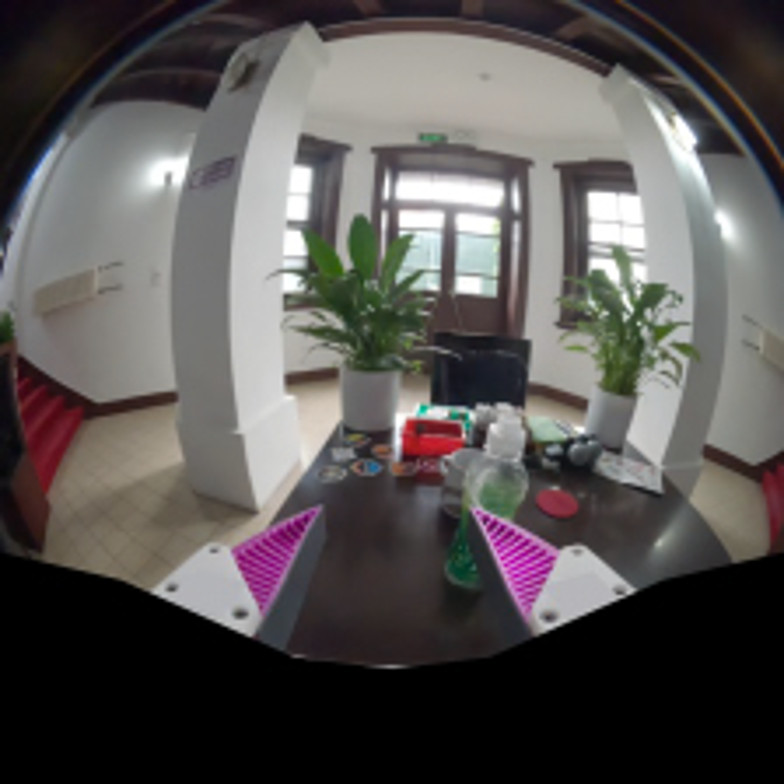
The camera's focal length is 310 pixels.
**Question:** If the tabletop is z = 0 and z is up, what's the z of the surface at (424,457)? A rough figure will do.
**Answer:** roughly 0 millimetres

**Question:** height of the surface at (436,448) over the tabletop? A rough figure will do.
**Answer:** roughly 22 millimetres

